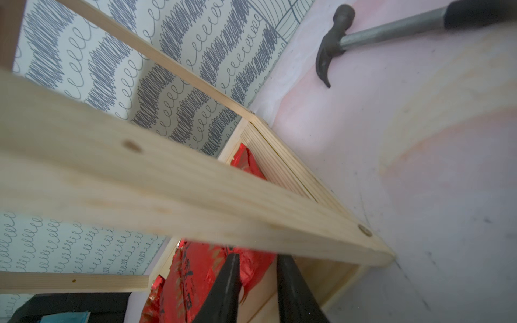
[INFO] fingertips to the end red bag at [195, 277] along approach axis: 0.019 m
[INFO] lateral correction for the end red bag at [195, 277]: left
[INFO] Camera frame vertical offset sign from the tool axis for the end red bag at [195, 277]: down
